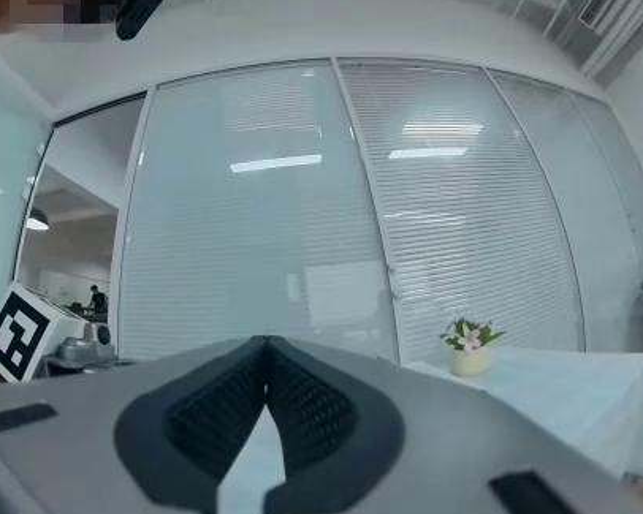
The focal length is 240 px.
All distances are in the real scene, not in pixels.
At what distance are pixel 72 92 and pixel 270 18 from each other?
66.26 inches

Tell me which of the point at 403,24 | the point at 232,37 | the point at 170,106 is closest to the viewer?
the point at 170,106

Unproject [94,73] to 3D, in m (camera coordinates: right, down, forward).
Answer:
(-1.707, -1.410, 0.972)

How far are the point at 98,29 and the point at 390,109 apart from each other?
2.726 m

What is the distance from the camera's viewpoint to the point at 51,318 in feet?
0.433

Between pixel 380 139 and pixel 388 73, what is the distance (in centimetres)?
55.2

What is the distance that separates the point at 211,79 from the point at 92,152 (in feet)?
4.157

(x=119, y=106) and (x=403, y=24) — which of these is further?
(x=403, y=24)

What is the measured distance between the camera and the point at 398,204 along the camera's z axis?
39.59 inches

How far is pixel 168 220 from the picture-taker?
87.3 cm

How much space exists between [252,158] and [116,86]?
125.7 cm

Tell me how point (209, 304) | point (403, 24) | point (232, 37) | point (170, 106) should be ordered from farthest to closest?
point (403, 24) → point (232, 37) → point (170, 106) → point (209, 304)

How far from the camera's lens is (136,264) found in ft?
2.691

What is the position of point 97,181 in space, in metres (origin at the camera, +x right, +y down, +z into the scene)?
(-2.016, -0.646, 1.493)

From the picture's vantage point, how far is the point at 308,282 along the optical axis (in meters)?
0.902

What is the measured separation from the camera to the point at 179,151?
0.936m

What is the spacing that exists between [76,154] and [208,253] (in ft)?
5.650

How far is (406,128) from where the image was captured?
1.099m

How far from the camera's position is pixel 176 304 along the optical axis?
82.0 cm

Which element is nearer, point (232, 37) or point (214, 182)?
point (214, 182)

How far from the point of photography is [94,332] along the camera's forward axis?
0.581ft

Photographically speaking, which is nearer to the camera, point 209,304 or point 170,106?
point 209,304

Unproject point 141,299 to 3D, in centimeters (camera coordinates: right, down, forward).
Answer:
(-71.5, 20.0, 80.0)
